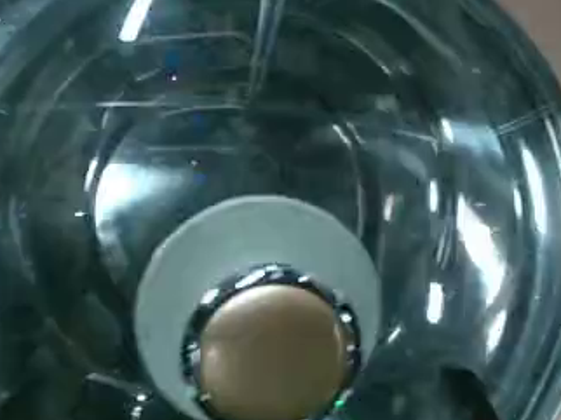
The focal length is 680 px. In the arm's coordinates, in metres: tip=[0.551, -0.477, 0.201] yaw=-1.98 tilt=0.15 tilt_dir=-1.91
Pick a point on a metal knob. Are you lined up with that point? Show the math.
Metal knob: pixel (270, 349)
Where the gripper would land: (242, 368)
Error right in the picture ≈ 0.007 m
Error up in the picture ≈ 0.005 m
Picture right, in the arm's axes = (cos(yaw), sin(yaw)) = (cos(-1.98), sin(-1.98)) = (-0.398, -0.917)
Picture up, in the arm's axes = (-sin(yaw), cos(yaw)) = (0.917, -0.398)
Move = error right × picture right + error up × picture up = 0.007 × (-0.398, -0.917) + 0.005 × (0.917, -0.398) = (0.002, -0.008) m
Target = tip + move = (0.551, -0.477) + (0.002, -0.008) = (0.553, -0.485) m
Distance to move = √(0.002² + (-0.008)²) = 0.008 m
Lined up (within 0.02 m)? 0.008 < 0.02, so yes
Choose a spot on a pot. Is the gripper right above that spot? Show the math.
Pot: pixel (236, 159)
Where the gripper would land: (242, 368)
Error right in the picture ≈ 0.005 m
Error up in the picture ≈ 0.042 m
Picture right, in the arm's axes = (cos(yaw), sin(yaw)) = (cos(-1.98), sin(-1.98)) = (-0.398, -0.917)
Picture up, in the arm's axes = (-sin(yaw), cos(yaw)) = (0.917, -0.398)
Move = error right × picture right + error up × picture up = 0.005 × (-0.398, -0.917) + 0.042 × (0.917, -0.398) = (0.037, -0.021) m
Target = tip + move = (0.551, -0.477) + (0.037, -0.021) = (0.588, -0.498) m
Distance to move = √(0.037² + (-0.021)²) = 0.043 m
Lined up (within 0.02 m)? 0.043 ≥ 0.02, so no
